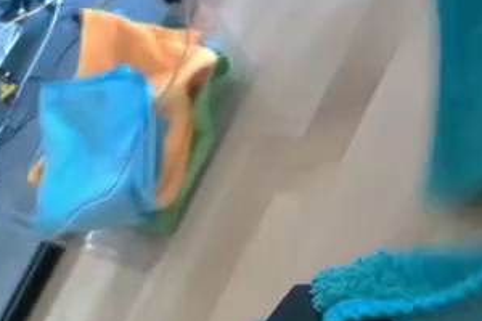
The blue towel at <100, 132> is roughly 106 mm across.
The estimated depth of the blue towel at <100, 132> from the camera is 471 mm.
